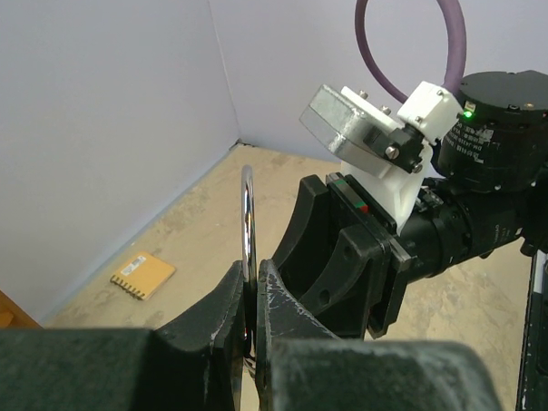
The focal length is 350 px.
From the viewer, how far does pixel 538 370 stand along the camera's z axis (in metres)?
0.444

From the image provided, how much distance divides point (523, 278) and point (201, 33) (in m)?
0.813

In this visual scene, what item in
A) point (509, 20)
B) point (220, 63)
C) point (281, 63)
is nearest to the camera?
point (509, 20)

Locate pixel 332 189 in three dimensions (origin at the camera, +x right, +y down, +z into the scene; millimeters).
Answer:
(35, -10, 209)

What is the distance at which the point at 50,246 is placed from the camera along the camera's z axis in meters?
0.642

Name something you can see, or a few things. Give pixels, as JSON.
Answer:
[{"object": "keyring", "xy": [248, 210]}]

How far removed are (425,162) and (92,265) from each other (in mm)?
721

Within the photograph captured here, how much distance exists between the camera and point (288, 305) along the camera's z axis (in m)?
0.096

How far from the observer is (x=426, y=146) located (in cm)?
16.9

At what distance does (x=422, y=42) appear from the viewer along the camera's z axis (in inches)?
24.73

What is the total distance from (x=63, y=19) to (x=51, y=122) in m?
0.169

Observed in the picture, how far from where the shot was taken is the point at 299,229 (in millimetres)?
221

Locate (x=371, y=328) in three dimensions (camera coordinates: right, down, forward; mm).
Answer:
(63, 80, 226)

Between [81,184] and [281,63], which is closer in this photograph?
[81,184]

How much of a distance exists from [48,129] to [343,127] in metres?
0.609

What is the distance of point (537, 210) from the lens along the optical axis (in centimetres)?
23.1

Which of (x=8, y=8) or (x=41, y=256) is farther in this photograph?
(x=41, y=256)

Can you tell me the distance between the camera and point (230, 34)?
84.0cm
